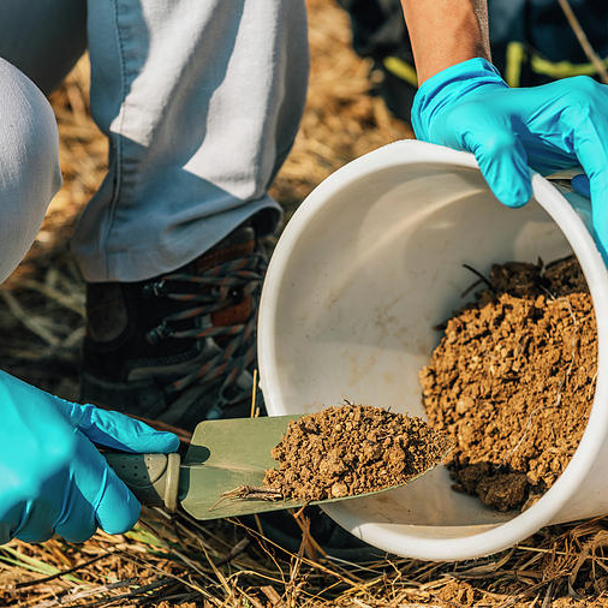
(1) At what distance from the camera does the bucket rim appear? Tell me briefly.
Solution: Its depth is about 79.3 cm.
